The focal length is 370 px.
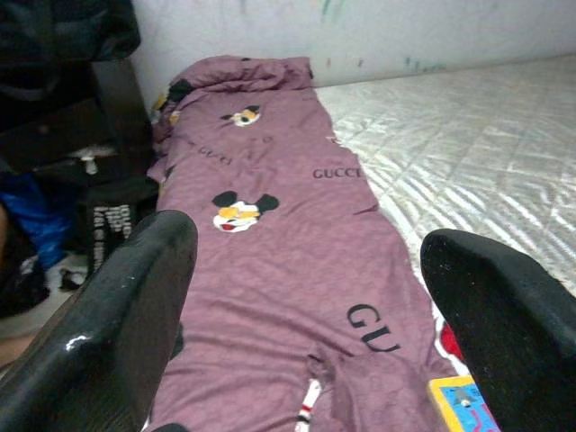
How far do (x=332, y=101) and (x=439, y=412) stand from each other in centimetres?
103.0

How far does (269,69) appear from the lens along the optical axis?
120.6cm

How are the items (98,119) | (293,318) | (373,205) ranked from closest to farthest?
(293,318) < (373,205) < (98,119)

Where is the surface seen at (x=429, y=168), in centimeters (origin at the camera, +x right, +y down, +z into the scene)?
(31.5, -10.6, 81.7)

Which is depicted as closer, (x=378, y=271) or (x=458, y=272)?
(x=458, y=272)

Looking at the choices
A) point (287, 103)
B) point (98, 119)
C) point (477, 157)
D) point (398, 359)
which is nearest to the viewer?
point (398, 359)

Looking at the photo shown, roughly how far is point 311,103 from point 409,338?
84.2 centimetres

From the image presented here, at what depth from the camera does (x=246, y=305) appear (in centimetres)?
51.1

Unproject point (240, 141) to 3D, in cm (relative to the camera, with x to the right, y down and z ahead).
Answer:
(-12.7, -19.3, 94.7)

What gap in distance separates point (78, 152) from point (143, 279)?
107.3 centimetres

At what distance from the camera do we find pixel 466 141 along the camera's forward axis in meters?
0.91

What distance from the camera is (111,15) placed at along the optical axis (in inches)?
32.84

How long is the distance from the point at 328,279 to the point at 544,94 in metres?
1.05

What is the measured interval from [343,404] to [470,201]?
1.651 feet

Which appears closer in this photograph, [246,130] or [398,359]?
[398,359]

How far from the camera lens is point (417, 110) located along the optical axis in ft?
3.61

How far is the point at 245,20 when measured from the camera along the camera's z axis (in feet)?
3.94

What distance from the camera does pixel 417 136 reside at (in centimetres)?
95.6

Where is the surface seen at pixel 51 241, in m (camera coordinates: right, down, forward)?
(-0.763, 0.082, 1.163)

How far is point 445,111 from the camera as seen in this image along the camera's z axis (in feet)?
3.54

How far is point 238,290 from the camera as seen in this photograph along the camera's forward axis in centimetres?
54.2

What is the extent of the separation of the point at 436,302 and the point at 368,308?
1.383ft

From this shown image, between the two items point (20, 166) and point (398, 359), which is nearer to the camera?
point (398, 359)
